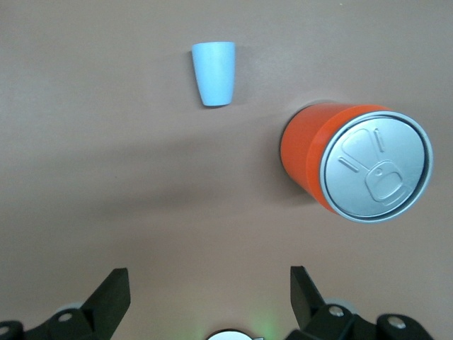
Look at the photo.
Q1. If this photo were rotated 90 degrees clockwise, would the grey lid be above or below the cup?
A1. Below

Q2. In a mirrored copy of the camera image, which side of the cup would the grey lid appear on: right or left?
A2. Left

